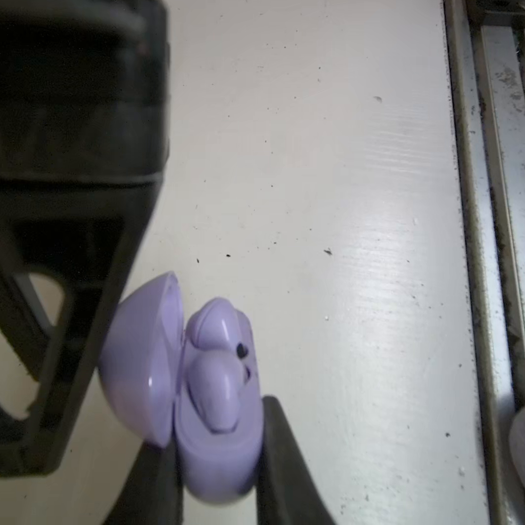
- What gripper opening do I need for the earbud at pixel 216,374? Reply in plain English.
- 0.012 metres or so.
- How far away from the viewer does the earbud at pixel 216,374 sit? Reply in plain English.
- Close to 0.075 metres.
